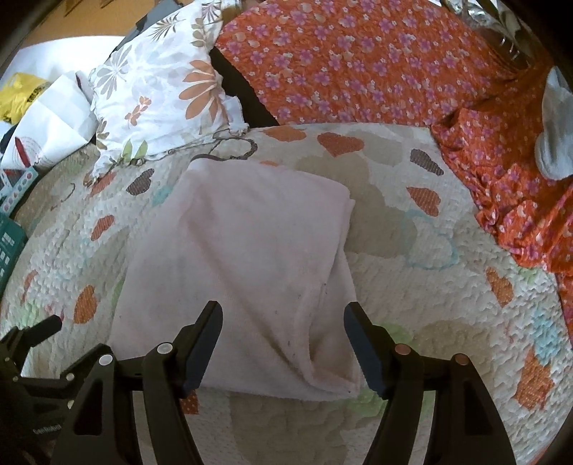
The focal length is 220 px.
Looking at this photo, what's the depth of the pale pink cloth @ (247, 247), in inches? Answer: 7.5 in
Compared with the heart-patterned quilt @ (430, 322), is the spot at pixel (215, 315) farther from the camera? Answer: no
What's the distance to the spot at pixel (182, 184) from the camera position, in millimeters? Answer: 245 mm
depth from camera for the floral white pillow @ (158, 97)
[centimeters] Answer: 33.5 cm
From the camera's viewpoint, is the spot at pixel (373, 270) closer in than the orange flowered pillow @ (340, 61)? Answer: yes
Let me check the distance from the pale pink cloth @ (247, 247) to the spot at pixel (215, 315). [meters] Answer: 0.093 m
